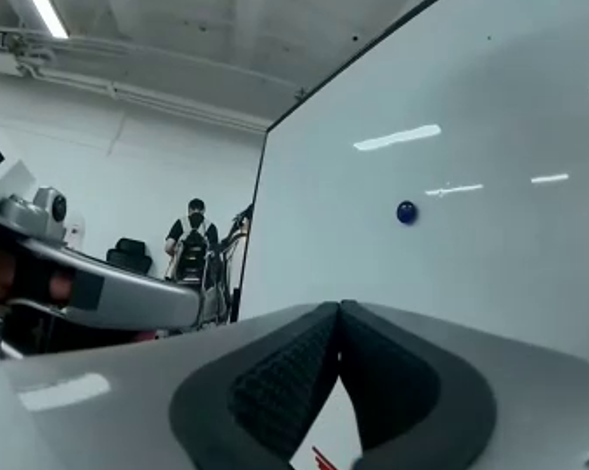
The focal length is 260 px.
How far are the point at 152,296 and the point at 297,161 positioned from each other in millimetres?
564

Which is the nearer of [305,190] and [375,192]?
[375,192]

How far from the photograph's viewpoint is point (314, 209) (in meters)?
0.54

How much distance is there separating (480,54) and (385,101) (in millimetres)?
173

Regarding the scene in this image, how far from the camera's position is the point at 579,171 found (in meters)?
0.14

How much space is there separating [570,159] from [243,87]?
3534mm

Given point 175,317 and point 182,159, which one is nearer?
point 175,317

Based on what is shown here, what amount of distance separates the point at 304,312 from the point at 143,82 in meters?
3.74

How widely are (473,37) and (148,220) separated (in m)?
3.26

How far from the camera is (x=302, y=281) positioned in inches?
21.33

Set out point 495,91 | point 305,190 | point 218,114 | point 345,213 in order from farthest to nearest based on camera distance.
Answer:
point 218,114 → point 305,190 → point 345,213 → point 495,91

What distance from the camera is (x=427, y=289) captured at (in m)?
0.29

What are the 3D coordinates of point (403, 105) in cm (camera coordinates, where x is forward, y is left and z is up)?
(34.1, -16.4, 19.3)

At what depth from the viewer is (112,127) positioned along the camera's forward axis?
2822 mm

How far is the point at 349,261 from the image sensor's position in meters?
0.42

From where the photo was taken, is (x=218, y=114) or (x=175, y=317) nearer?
(x=175, y=317)

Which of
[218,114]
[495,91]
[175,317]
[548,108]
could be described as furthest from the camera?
[218,114]

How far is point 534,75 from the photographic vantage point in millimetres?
169

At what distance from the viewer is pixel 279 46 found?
8.788 ft

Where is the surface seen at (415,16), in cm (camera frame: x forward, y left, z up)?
(31.6, -20.1, 36.7)

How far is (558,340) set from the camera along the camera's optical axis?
15.7 cm

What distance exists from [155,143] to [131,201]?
73.9cm

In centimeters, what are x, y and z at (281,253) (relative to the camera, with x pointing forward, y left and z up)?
(64.7, 3.2, -4.4)
